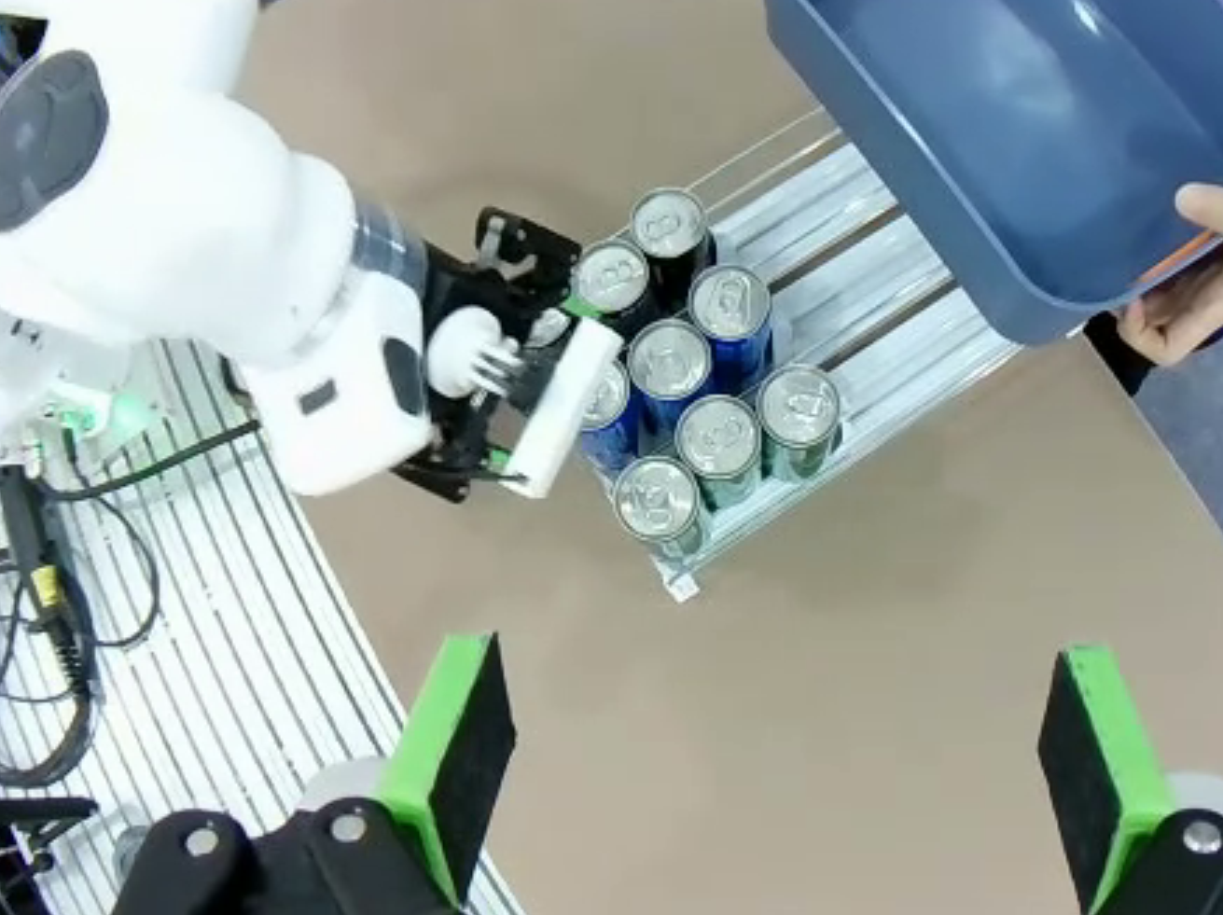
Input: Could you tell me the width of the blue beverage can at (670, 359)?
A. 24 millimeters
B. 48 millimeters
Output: B
